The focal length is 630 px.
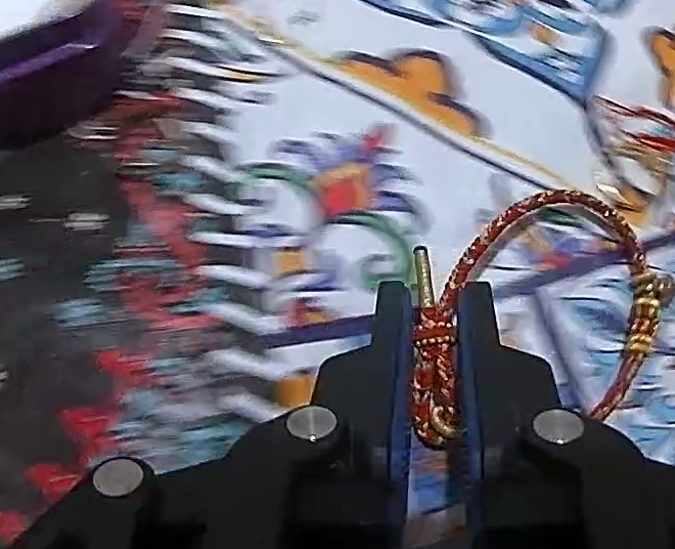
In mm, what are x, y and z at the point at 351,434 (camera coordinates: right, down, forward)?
(1, 23, 87)

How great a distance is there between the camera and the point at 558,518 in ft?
0.233

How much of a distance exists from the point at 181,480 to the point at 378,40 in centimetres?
12.8

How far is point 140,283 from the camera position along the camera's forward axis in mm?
132

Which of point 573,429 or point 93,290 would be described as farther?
point 93,290

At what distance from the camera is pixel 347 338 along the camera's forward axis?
0.432 feet

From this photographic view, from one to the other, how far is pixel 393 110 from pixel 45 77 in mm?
88

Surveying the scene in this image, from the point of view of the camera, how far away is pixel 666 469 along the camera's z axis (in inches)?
2.83

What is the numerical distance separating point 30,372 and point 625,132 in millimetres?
160

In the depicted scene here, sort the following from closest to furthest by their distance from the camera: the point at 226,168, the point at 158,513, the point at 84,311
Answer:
the point at 158,513 < the point at 84,311 < the point at 226,168

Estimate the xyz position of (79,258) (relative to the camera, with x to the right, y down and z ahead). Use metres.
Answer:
(-0.058, -0.001, 0.133)

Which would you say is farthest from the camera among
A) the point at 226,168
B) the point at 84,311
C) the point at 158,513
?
the point at 226,168

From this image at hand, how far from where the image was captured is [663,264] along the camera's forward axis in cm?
14.2

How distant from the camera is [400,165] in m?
0.149

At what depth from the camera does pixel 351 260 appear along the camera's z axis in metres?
0.139

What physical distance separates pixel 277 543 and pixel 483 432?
3.3 centimetres

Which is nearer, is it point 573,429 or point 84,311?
point 573,429

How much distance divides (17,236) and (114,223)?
2.4 cm

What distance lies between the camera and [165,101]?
0.507 feet

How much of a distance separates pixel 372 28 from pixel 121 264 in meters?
0.094

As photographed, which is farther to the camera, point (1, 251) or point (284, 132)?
point (284, 132)

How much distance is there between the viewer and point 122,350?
124mm

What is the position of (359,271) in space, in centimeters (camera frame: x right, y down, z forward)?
(0.5, -0.1, 13.8)
